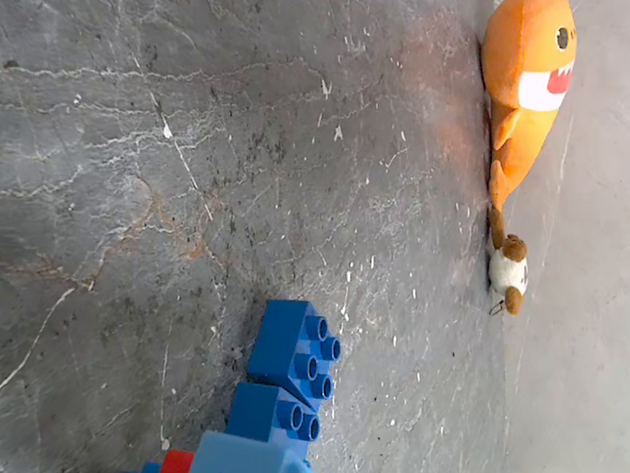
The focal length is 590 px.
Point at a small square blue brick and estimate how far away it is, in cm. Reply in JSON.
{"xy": [298, 350], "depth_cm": 22.6}
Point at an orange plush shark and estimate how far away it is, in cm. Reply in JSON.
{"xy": [532, 27], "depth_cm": 59.4}
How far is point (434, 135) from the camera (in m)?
0.48
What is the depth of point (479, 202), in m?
0.63
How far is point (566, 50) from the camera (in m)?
0.61
